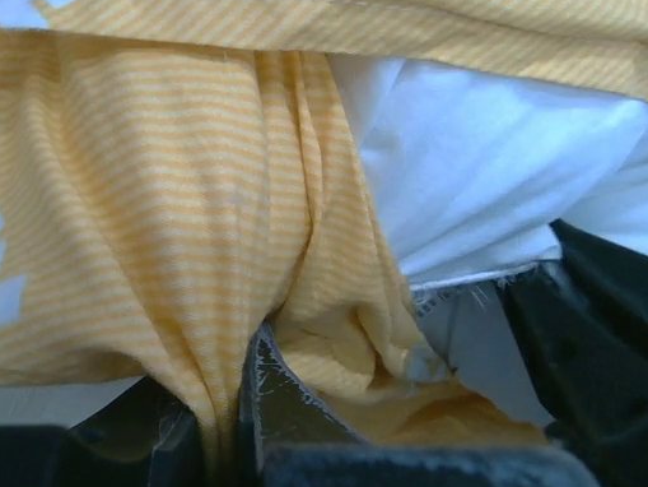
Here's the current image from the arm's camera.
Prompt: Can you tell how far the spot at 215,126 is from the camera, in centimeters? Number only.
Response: 9.3

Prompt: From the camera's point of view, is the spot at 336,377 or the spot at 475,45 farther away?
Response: spot at 336,377

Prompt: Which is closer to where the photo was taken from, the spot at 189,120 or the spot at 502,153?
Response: spot at 189,120

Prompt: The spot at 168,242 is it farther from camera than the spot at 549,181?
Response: no

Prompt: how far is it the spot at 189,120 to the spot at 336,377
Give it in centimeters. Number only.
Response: 7.9

